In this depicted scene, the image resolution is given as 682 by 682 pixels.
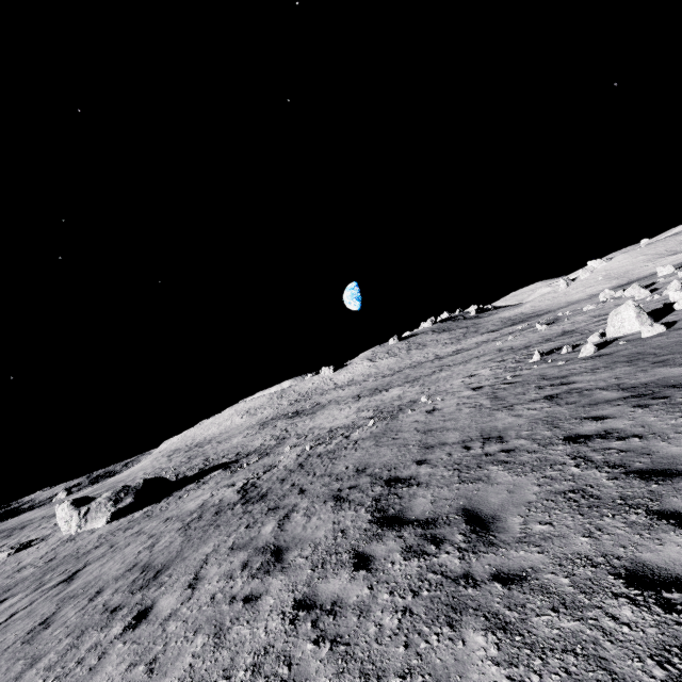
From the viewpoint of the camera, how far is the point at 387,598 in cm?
431

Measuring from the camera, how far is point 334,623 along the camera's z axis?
4.23 m

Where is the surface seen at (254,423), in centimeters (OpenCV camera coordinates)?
(-1724, 1639, 6769)

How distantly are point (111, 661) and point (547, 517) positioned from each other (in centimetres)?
701

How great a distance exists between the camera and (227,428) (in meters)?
77.1

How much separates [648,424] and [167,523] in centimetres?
1655

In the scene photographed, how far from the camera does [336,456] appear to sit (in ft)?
46.5

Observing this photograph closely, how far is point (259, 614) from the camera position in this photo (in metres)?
5.07

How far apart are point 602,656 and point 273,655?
3457 millimetres

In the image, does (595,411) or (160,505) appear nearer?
(595,411)

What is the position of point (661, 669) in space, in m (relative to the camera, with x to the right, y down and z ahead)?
(2.28, 2.34, 2.43)

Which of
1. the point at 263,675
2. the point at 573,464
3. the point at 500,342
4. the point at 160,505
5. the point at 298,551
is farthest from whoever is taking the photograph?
the point at 500,342

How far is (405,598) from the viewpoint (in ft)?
13.7

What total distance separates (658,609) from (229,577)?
21.9 feet

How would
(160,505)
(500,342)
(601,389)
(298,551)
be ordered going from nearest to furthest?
1. (298,551)
2. (601,389)
3. (160,505)
4. (500,342)

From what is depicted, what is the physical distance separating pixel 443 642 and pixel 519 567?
1254mm

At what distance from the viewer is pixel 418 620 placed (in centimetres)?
375

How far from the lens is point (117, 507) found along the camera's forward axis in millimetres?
23656

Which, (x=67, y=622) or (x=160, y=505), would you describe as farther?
(x=160, y=505)

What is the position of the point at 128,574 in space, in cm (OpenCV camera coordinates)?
(-592, 651, 949)

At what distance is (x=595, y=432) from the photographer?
6.70 m

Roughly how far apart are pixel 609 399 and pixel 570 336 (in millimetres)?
16049
